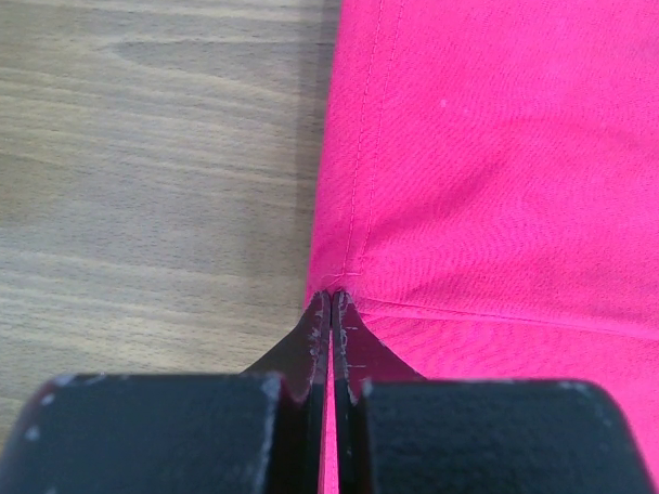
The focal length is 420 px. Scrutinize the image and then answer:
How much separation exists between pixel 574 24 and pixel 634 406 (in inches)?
5.57

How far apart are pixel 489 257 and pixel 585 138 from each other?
0.053 m

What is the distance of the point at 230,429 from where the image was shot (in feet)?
0.105

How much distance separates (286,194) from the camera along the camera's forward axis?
161mm

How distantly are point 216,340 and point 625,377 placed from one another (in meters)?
0.160

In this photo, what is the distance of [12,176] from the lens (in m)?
0.168

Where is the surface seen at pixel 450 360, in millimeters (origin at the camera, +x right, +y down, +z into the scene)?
(46, 43, 161)

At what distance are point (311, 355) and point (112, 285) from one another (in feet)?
0.389

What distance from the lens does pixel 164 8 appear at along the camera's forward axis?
0.154 metres

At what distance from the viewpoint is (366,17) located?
0.475 ft

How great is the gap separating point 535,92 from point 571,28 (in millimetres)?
23

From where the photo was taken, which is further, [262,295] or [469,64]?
[262,295]

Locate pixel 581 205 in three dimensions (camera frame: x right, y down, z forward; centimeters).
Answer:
(9.0, -1.5, 14.8)

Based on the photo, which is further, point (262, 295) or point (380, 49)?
point (262, 295)

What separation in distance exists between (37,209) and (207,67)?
0.292 ft

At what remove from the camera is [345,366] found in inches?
3.26

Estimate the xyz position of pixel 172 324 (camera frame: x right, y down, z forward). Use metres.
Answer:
(-0.064, 0.032, 0.173)

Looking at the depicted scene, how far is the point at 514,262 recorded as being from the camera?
0.152 m

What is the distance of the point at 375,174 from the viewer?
0.152 m

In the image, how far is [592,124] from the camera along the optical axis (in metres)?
0.145
